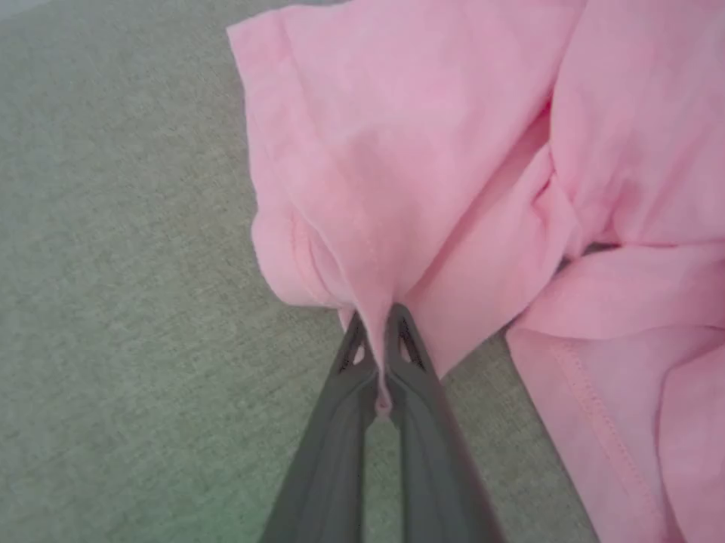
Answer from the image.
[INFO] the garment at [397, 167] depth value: 0.104 m
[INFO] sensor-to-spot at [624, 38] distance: 0.100 m
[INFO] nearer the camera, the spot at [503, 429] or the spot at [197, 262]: the spot at [503, 429]
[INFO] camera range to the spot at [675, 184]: 0.091 m
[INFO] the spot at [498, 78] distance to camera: 0.111 m
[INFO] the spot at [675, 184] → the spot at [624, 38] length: 0.048 m
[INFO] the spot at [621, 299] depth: 0.095 m
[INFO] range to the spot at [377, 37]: 0.124 m
